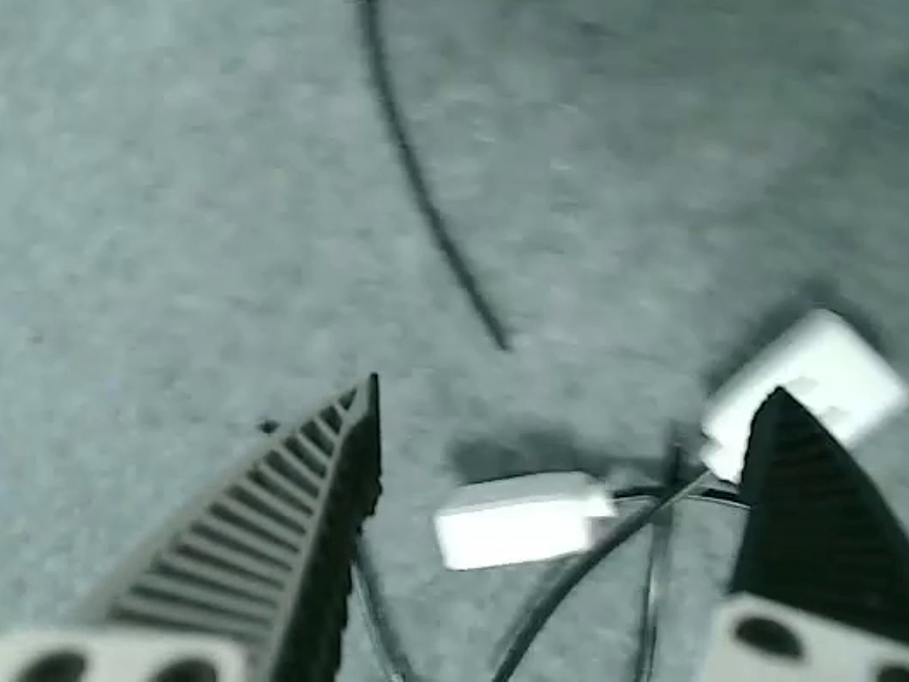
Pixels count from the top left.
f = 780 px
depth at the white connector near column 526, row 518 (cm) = 25.7
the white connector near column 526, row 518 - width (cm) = 3.0
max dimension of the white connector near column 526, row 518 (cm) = 6.1
